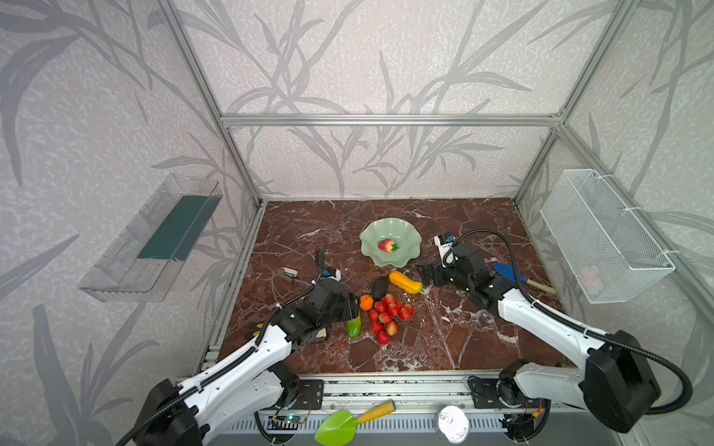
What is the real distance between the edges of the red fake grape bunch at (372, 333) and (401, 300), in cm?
13.3
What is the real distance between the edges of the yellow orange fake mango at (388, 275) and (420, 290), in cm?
11.9
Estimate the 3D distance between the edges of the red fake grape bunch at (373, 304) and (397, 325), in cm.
9.8
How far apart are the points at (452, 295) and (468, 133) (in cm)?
60.5
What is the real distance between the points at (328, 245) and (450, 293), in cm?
48.9
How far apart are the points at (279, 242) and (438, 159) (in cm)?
73.1
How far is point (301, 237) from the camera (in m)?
1.11
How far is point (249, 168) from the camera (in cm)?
113.4
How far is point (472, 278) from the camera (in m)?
0.64
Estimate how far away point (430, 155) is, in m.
1.11
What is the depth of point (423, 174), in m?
1.19
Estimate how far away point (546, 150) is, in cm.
104.9
